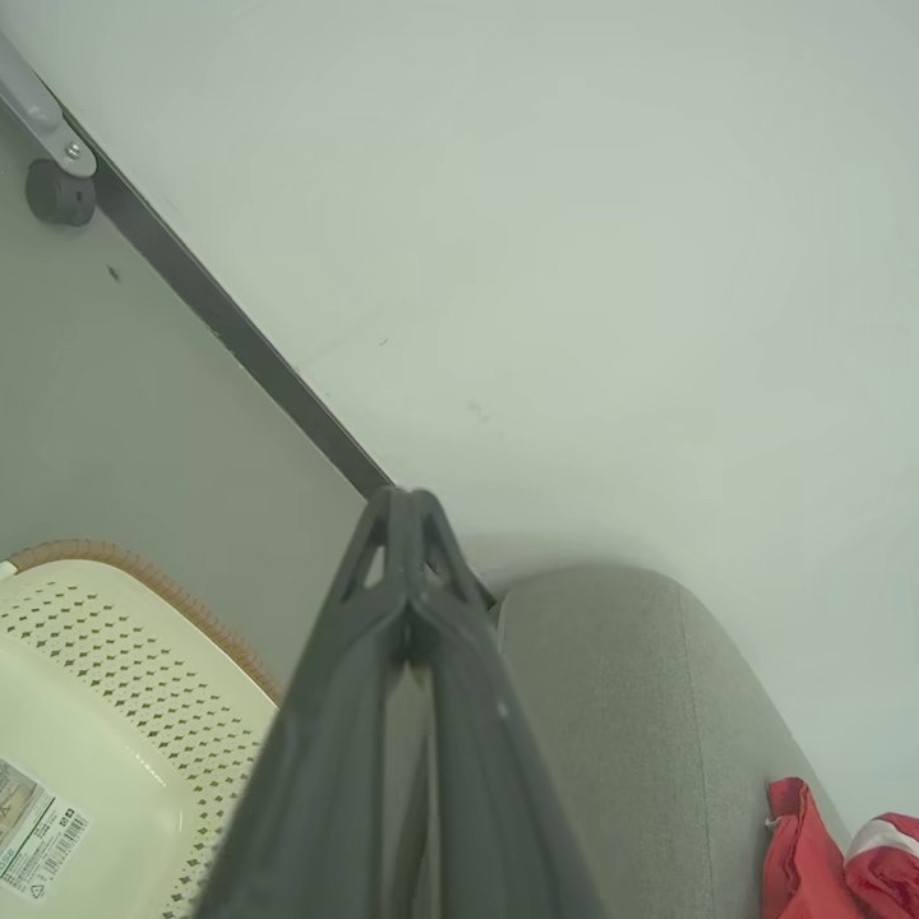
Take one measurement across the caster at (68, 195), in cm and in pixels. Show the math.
Actual size ~ 6.9 cm
Edge pixels: (24, 187), (95, 200)
Apparent size = sqrt((95 - 24)**2 + (200 - 187)**2) = 72 px
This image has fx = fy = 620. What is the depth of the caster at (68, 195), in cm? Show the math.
Distance from the camera = focal length * actual size / apparent size = 620 * 6.9 / 72 = 59.4 cm
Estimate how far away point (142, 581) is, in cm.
40.5
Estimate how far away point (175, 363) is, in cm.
68.9
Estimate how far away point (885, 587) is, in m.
0.74
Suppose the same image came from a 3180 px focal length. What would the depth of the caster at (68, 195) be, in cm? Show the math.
Distance from the camera = focal length * actual size / apparent size = 3180 * 6.9 / 72 = 304.8 cm
